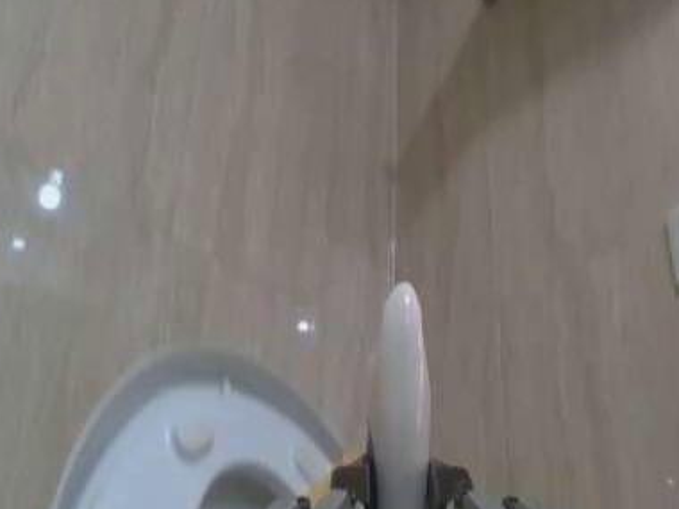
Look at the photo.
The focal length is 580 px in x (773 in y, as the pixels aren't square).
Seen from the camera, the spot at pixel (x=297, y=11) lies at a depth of 1.234 m.
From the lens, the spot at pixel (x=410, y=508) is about 0.180 m away.
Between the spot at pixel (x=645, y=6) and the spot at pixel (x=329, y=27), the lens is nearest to the spot at pixel (x=645, y=6).
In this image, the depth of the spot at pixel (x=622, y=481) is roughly 0.750 m.
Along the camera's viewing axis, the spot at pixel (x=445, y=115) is 1.227 m out.
